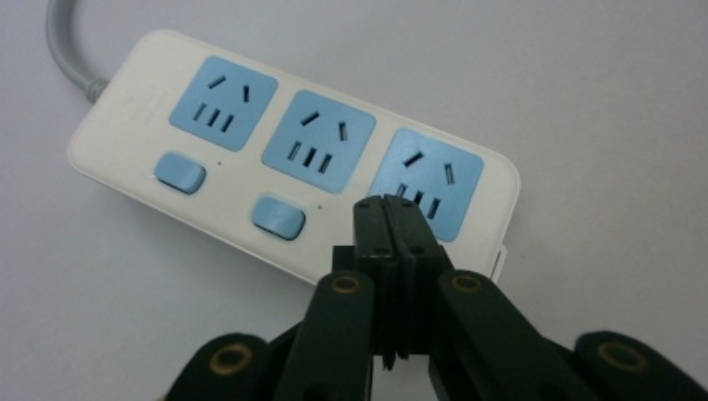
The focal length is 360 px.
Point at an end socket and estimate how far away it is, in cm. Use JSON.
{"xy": [426, 181], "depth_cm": 13.1}
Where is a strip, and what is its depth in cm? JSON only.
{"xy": [151, 132], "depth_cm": 14.1}
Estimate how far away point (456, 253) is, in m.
0.12
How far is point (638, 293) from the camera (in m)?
0.15
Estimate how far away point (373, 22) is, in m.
0.19
